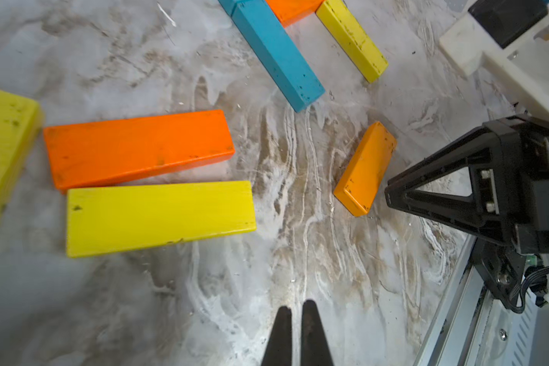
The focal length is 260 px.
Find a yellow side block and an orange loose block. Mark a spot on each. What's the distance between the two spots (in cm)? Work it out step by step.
Yellow side block: pixel (352, 37), depth ≈ 25.7 cm
Orange loose block: pixel (139, 148), depth ≈ 13.5 cm
Gap in the image plane ≈ 18.1 cm
Depth gap = 25.7 − 13.5 = 12.2 cm
Total distance = √(gap in the image plane² + depth gap²) = √(18.1² + 12.2²) = 21.8 cm
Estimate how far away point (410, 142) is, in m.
0.28
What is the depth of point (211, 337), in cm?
14.0
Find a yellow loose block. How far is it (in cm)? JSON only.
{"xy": [160, 217], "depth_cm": 13.0}
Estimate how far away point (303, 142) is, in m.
0.21
